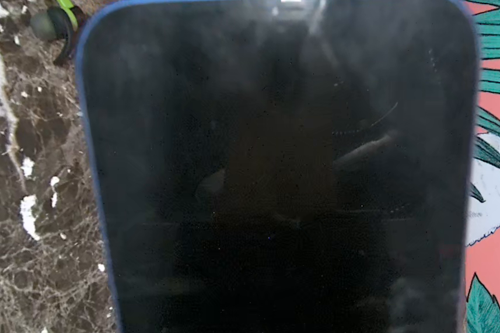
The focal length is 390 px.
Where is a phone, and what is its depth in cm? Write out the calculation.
Pixel: (280, 117)
Edge pixels: (107, 253), (463, 251)
Apparent size = √((463 - 107)² + (253 - 251)²) = 356 px
Actual size ≈ 6.9 cm
Distance from the camera = focal length · actual size / apparent size = 390 · 6.9 / 356 = 7.6 cm
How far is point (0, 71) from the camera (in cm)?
19.2
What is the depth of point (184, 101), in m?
0.068
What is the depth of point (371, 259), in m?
0.077
